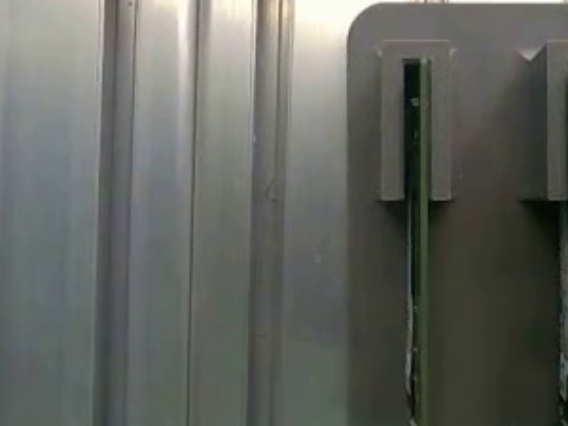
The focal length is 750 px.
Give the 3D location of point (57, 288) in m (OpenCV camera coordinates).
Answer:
(-0.057, 0.019, 0.204)

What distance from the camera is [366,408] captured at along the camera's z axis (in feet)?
0.607

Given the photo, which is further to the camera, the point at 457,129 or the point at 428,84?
the point at 457,129

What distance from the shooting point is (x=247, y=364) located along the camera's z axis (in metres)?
0.197

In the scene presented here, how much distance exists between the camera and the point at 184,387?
0.200 metres

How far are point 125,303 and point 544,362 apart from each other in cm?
10.8

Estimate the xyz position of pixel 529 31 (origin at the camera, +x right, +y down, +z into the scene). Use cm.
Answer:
(6.1, -4.5, 17.8)

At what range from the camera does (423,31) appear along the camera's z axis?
0.182 metres

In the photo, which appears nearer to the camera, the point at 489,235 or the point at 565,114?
the point at 565,114

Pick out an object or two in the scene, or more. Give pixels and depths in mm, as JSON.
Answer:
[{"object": "grey holder", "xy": [489, 286], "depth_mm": 179}]

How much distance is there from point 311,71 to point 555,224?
73 mm

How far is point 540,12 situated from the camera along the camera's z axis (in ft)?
0.583

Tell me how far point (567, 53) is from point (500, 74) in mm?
26

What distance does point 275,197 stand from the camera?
197 mm

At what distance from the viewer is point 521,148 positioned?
178mm

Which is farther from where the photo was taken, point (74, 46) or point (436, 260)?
point (74, 46)

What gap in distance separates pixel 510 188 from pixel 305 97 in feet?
0.186

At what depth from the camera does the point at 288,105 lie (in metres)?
0.193
